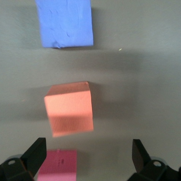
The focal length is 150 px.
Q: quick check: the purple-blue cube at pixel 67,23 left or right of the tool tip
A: That's left.
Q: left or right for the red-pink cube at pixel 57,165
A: That's left.
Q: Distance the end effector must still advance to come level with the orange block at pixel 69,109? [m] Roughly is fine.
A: 0.03 m in the pointing direction.
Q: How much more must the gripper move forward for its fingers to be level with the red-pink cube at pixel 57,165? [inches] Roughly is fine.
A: That'd be 3 in.
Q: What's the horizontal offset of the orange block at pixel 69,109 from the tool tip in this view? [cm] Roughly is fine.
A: Roughly 3 cm left.
